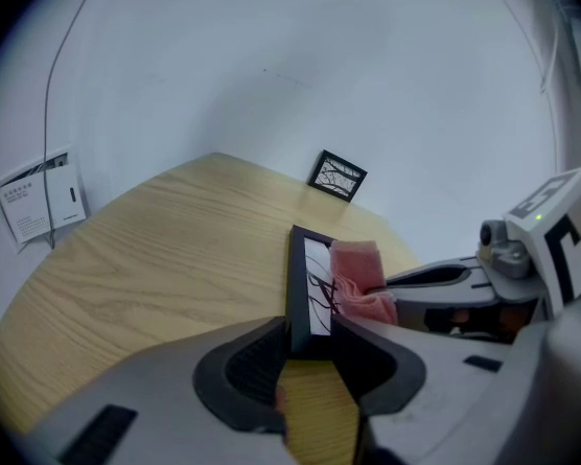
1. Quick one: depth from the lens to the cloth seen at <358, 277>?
About 12.9 cm.
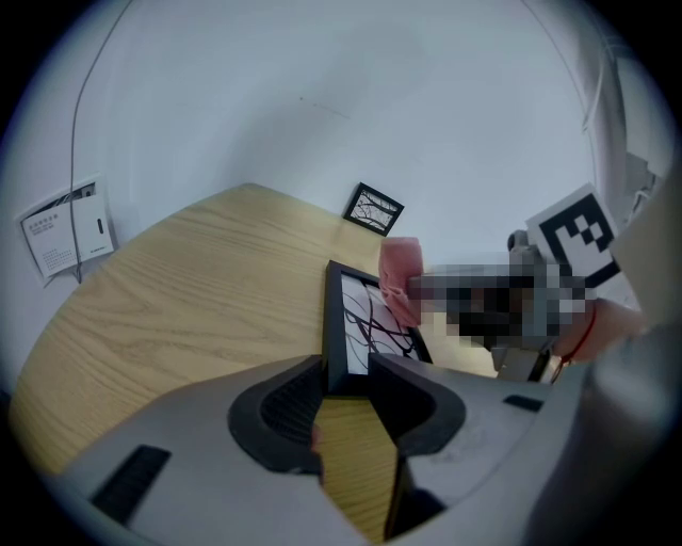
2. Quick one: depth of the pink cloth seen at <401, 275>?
About 17.4 cm.
